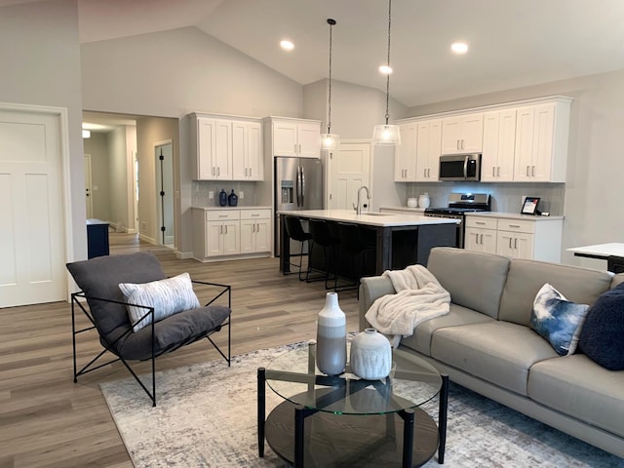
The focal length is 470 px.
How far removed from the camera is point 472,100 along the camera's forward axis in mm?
7555

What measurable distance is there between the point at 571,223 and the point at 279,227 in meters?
4.16

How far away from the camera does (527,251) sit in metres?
6.20

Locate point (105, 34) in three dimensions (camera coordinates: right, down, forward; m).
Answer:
(-2.87, -2.77, 6.51)

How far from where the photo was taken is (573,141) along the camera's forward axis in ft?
20.5

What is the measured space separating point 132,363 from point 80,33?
4.83m

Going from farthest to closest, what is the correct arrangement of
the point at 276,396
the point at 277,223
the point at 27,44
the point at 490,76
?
1. the point at 277,223
2. the point at 490,76
3. the point at 27,44
4. the point at 276,396

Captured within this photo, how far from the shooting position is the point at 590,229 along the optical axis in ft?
20.0

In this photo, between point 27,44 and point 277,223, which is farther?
point 277,223

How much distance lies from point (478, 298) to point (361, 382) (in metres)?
1.46

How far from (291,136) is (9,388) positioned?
19.8ft

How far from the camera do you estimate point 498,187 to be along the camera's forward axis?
7297 millimetres

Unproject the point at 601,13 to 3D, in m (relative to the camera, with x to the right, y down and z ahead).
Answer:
(3.03, -2.31, 4.90)

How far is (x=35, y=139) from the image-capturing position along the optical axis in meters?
4.81

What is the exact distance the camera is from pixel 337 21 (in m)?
6.37

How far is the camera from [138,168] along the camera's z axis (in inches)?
402

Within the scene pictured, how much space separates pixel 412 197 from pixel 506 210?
191cm

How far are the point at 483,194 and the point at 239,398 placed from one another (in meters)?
5.80

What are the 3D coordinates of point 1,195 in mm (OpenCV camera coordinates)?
(-3112, -386, 4691)

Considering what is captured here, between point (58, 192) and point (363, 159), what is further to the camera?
point (363, 159)

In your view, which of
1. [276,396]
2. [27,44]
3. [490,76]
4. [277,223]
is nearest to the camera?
[276,396]

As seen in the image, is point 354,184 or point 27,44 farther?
point 354,184

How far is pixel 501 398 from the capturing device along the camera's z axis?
2531mm
